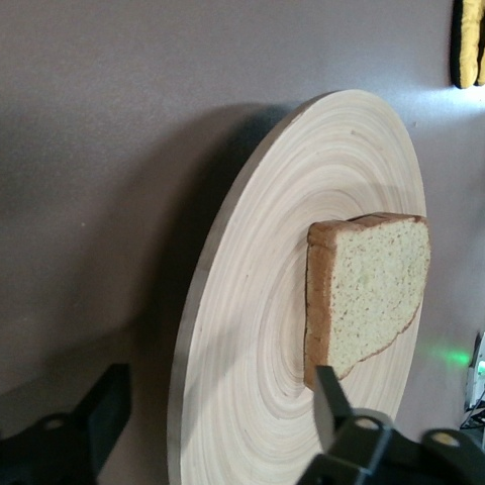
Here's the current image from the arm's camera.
For alignment with the bread at (369, 260), how should the TCP move sideways and vertically in the tool frame? Answer: right 9.6 cm / up 4.3 cm
How far forward until the jaws are level with the bread at (369, 260)? Answer: approx. 11.3 cm
